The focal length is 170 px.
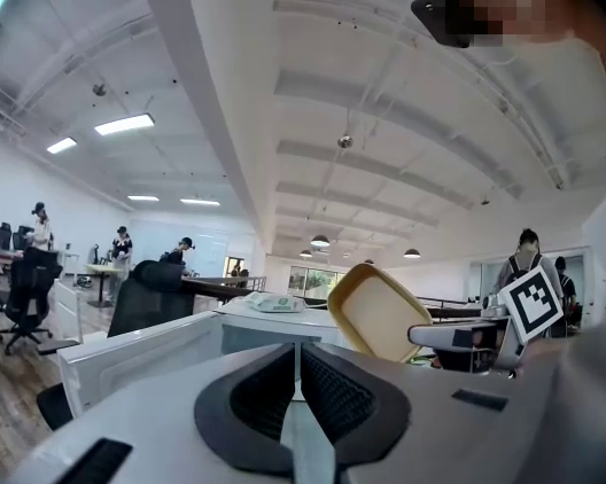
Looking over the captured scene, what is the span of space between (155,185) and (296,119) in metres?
5.04

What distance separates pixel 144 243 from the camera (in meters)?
4.37

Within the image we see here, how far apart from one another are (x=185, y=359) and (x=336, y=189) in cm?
496.8

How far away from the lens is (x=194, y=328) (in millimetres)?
292

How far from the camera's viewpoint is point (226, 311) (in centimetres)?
43.4

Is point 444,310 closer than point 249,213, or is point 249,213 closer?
point 444,310

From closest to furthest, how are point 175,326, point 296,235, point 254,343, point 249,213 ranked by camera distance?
point 175,326 → point 254,343 → point 249,213 → point 296,235

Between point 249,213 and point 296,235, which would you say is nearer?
point 249,213

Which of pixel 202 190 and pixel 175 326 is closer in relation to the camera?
pixel 175 326

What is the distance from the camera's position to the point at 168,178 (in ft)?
14.41

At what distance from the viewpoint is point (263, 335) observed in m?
0.44

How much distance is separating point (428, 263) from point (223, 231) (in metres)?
6.87

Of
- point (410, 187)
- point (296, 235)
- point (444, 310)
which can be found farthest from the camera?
point (296, 235)

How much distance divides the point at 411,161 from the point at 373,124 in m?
1.27

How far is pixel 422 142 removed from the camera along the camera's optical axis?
260.8 cm

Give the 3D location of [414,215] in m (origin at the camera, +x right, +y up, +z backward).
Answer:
(3.581, 0.916, -5.061)

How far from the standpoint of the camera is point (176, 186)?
470.4cm

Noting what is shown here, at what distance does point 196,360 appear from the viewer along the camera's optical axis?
30.4cm

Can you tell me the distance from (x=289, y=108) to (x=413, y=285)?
6.14 metres

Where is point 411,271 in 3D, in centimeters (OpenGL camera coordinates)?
(385.6, -97.8, -555.5)

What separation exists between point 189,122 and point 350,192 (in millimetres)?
4187

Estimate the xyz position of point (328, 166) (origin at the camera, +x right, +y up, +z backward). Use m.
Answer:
(0.601, 1.750, -3.886)

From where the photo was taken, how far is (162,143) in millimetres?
3088
